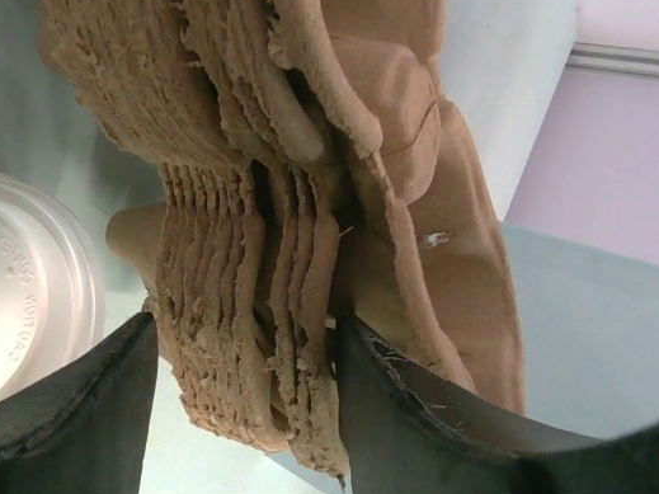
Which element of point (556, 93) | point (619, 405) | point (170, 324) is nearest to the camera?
point (170, 324)

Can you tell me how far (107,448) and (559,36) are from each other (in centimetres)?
79.3

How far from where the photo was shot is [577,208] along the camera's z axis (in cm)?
88.8

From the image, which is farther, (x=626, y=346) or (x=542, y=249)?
(x=542, y=249)

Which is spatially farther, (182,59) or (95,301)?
(95,301)

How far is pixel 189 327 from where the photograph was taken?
0.14 metres

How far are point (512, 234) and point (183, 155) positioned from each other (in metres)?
0.26

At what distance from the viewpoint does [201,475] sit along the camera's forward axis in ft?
1.05

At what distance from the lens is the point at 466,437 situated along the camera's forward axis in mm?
70

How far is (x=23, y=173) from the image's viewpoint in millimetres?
159

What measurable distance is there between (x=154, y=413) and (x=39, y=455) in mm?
213

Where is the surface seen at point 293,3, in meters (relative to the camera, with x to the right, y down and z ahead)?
(-0.006, -0.040, 0.090)

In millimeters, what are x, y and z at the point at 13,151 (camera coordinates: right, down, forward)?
(-96, -29, 154)

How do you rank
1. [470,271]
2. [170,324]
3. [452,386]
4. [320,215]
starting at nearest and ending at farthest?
1. [452,386]
2. [320,215]
3. [170,324]
4. [470,271]

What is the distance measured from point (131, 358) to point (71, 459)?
0.121ft

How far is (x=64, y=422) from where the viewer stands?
0.07m

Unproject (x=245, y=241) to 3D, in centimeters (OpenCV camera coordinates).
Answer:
(-2.0, -0.1, 12.5)

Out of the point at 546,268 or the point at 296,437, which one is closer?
the point at 296,437

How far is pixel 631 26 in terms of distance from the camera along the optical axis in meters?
0.80

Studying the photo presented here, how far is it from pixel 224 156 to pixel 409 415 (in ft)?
0.21

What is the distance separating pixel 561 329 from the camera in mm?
322

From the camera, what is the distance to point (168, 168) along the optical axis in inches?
5.12

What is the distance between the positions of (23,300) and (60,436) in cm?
9.1
